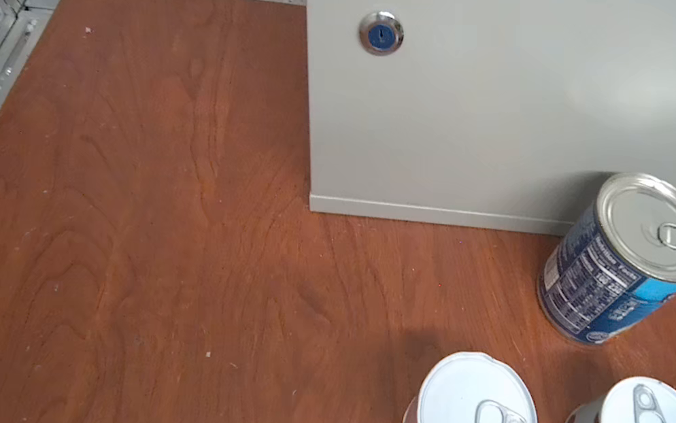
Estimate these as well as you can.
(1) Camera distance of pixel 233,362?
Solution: The depth is 344 mm.
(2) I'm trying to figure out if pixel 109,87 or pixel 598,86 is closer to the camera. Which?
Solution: Pixel 598,86 is the nearer one.
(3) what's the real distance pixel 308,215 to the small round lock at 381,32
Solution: 182 mm
